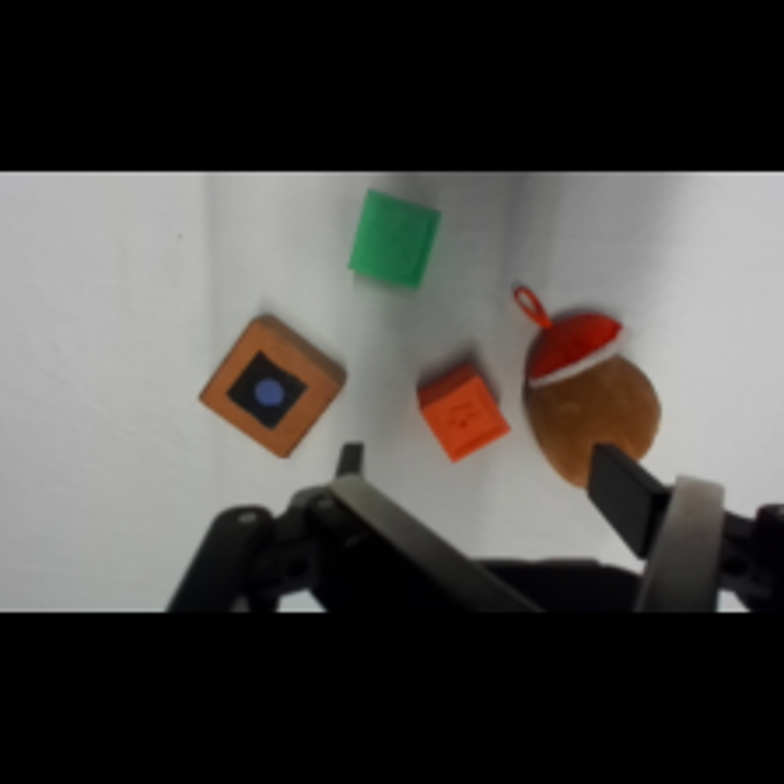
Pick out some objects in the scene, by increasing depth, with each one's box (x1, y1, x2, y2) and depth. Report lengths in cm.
- green cube: [350, 189, 441, 287]; 31.2 cm
- orange cube: [420, 364, 511, 462]; 35.0 cm
- brown wooden block: [200, 315, 346, 458]; 35.3 cm

